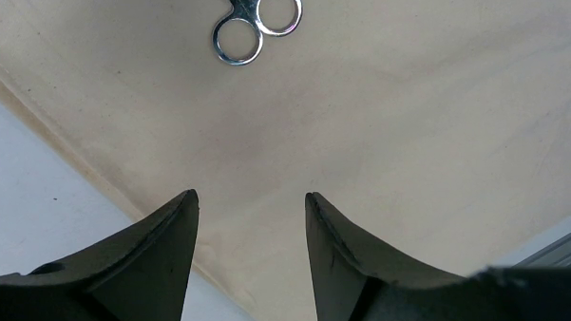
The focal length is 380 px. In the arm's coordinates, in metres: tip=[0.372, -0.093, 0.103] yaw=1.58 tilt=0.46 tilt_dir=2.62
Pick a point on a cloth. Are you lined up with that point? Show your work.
Cloth: at (411, 103)
Spot straight below the gripper: (223, 118)
Error right in the picture: about 0.127 m
Error up in the picture: about -0.001 m
Picture right, in the arm's axes = (cos(yaw), sin(yaw)) = (cos(1.58), sin(1.58)) = (-0.009, 1.000)
Picture up, in the arm's axes = (-sin(yaw), cos(yaw)) = (-1.000, -0.009)
Move = error right * picture right + error up * picture up = 0.127 * (-0.009, 1.000) + (-0.001) * (-1.000, -0.009) = (0.000, 0.127) m
New position = tip + move = (0.372, -0.093) + (0.000, 0.127) = (0.372, 0.034) m
Distance to move = sqrt(0.000^2 + 0.127^2) = 0.127 m
Lined up (within 0.02 m)? 0.127 >= 0.02, so no
